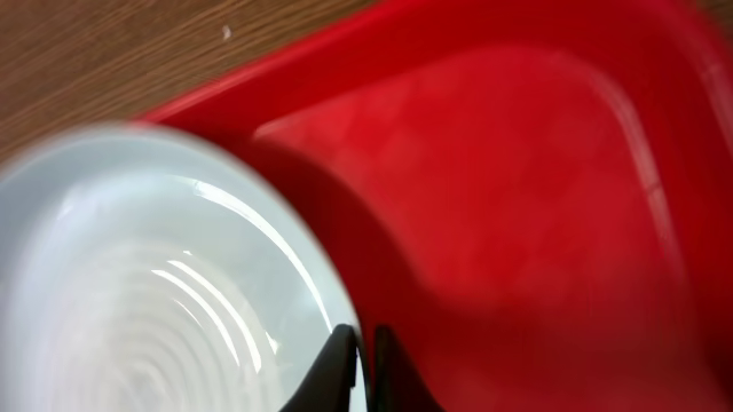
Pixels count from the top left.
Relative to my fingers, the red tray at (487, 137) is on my right.
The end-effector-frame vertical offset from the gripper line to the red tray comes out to 4.4 cm up.
